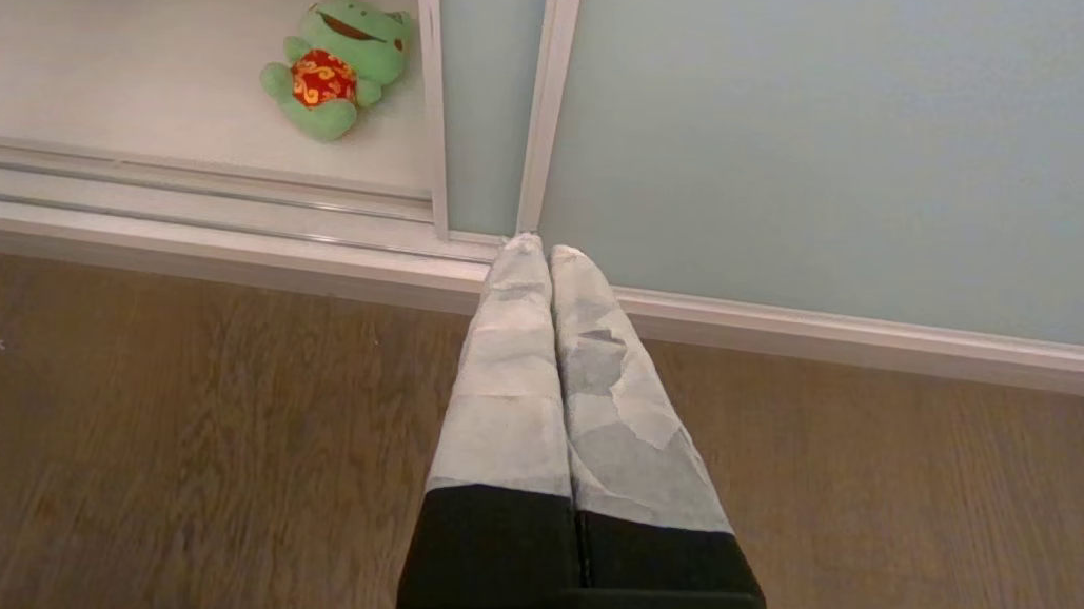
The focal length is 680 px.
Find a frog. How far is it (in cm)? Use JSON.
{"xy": [348, 47], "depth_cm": 73.1}
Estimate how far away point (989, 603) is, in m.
0.66
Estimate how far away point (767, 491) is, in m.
0.69
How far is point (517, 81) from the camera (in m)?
0.51
